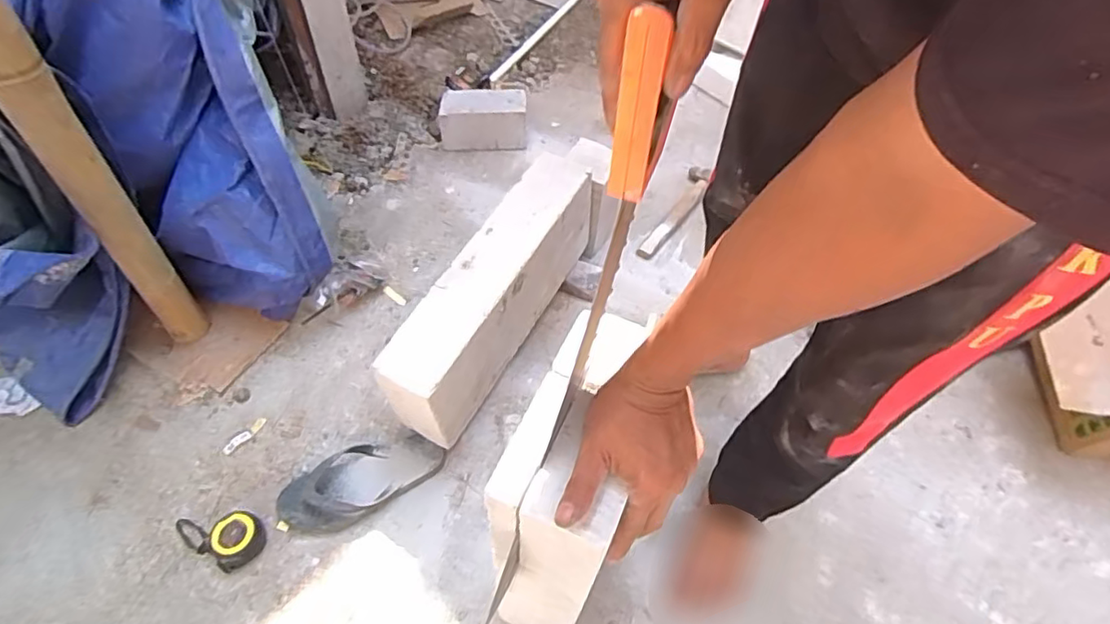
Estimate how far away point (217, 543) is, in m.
0.872
